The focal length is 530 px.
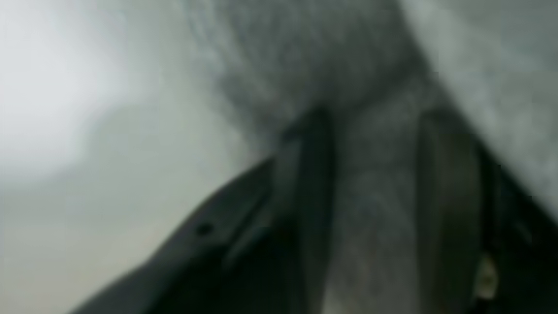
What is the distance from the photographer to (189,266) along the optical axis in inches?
2.94

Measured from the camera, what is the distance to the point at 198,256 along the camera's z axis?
0.252 feet

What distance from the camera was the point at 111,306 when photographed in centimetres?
6.8

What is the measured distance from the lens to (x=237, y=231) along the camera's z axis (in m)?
0.082

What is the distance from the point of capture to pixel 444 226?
8.1 cm
